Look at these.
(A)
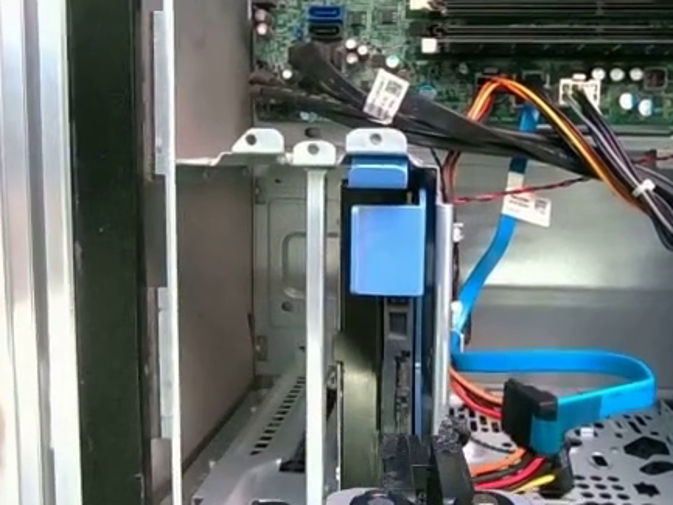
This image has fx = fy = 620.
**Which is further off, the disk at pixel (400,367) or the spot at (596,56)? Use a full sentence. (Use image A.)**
Measured from the camera, the farther of the disk at pixel (400,367) and the spot at (596,56) is the spot at (596,56).

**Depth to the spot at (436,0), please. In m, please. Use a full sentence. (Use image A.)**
The camera sees the spot at (436,0) at a depth of 0.283 m.

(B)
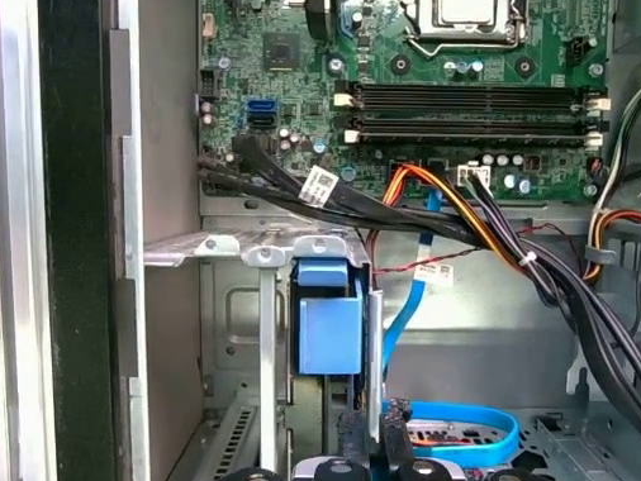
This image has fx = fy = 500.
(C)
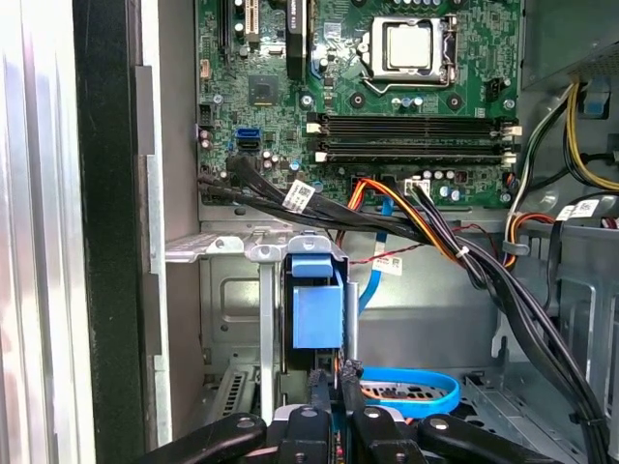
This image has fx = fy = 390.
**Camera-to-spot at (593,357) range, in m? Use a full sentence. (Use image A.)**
The distance between the lens and the spot at (593,357) is 0.212 m.

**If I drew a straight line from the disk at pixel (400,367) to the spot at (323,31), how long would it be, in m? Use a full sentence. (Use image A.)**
Going straight from the disk at pixel (400,367) to the spot at (323,31) covers 0.184 m.

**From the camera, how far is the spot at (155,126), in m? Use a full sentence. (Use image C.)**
The spot at (155,126) lies at roughly 0.139 m from the camera.

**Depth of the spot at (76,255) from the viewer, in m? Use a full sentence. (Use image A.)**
The camera sees the spot at (76,255) at a depth of 0.174 m.

